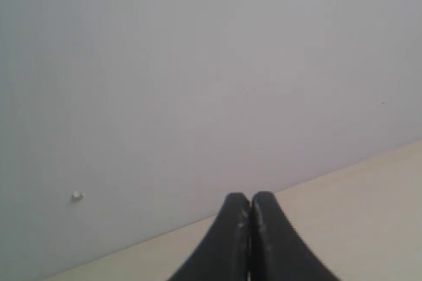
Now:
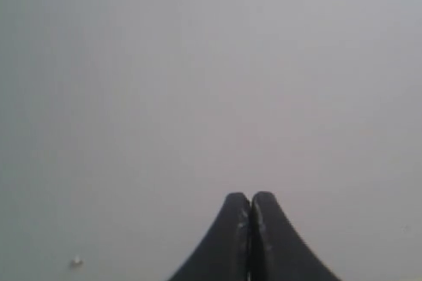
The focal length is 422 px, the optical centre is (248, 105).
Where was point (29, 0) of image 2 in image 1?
out of view
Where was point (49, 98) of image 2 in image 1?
[4, 34]
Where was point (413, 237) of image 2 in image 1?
[389, 112]
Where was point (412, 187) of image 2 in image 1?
[383, 64]
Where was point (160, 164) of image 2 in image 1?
[133, 83]
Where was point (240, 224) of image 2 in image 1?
on the gripper
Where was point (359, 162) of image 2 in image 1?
[329, 48]
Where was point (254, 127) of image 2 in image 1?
[220, 30]
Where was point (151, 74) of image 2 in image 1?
out of view
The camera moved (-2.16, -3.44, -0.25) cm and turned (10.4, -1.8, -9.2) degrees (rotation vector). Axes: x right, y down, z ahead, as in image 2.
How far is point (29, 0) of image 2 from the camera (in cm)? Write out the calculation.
Same point in image 1: out of view, so can't triangulate
Estimated depth ~ 66.9 cm
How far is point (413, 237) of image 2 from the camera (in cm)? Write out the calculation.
Same point in image 1: (389, 112)
Lens distortion: small
Without the rotation = (389, 112) rotated by (-10.4, 1.8, 9.2) degrees = (398, 215)
Parallax in y = 215 - 237 = -22 px
Pixels from centre = 215 - 105 = 110 px
Depth = (focal length * move down - pixels from centre * move ahead) / parallax = (422 * (-3.44) - 110 * (-0.25)) / (-22) = (-1451.68 - (-27.5)) / (-22) = -1424.18 / (-22) = 64.7 cm
